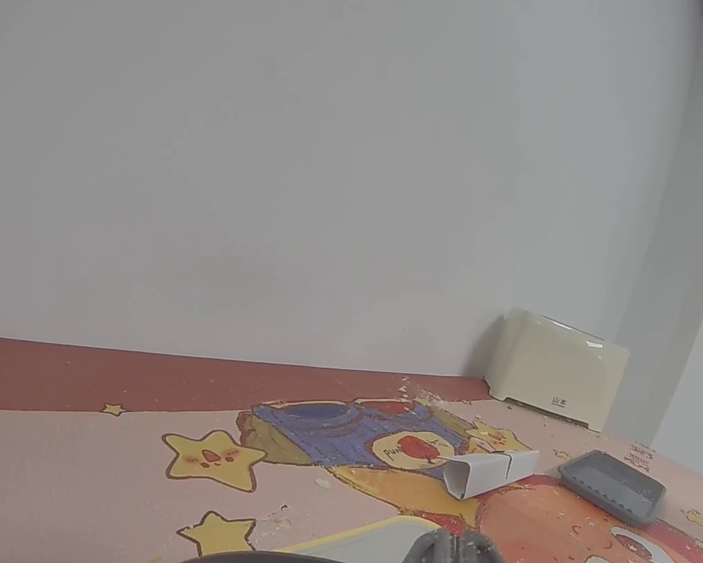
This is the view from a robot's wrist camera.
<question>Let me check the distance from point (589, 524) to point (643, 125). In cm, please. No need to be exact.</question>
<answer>Close to 115 cm.</answer>
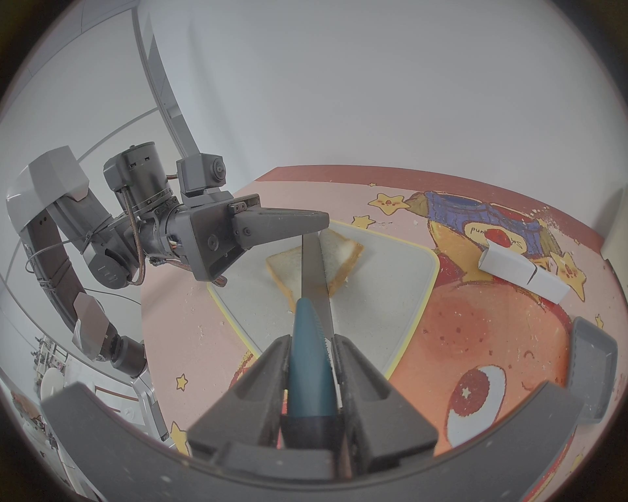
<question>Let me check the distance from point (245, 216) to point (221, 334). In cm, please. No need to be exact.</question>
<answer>Close to 14 cm.</answer>
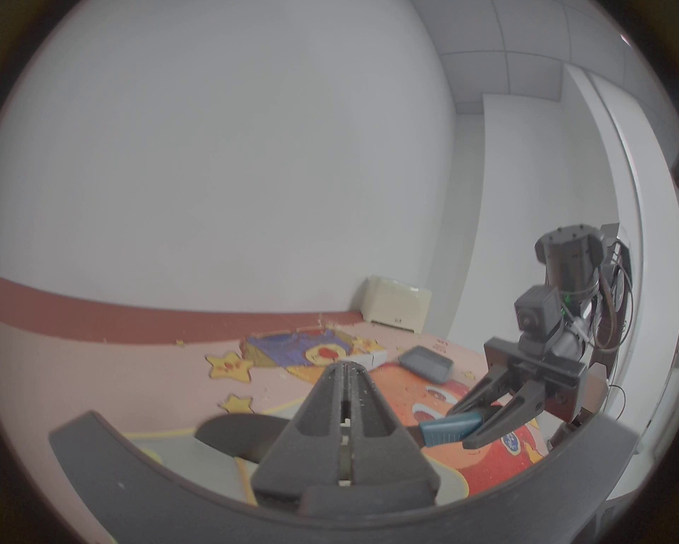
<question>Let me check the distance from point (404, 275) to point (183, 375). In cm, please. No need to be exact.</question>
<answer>Close to 94 cm.</answer>
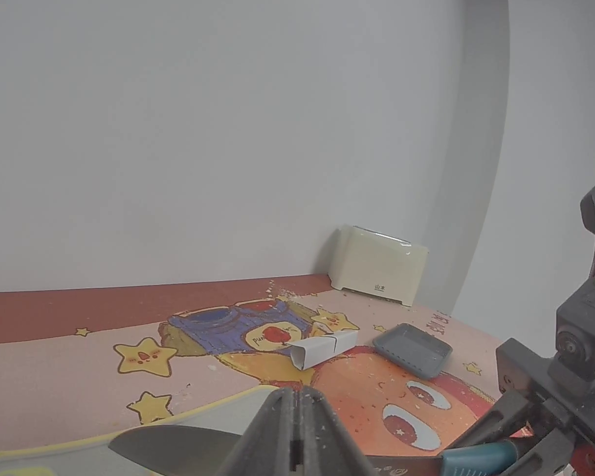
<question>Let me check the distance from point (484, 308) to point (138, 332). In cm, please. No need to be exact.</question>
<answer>Close to 143 cm.</answer>
